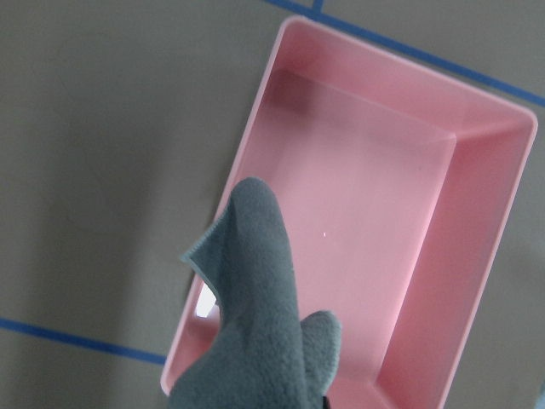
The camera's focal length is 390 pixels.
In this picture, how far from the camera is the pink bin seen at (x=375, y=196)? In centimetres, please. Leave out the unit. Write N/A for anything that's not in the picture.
43.5
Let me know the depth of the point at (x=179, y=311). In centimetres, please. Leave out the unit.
41.3
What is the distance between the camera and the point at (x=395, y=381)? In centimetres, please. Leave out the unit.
41.5
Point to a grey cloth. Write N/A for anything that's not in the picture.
(x=264, y=307)
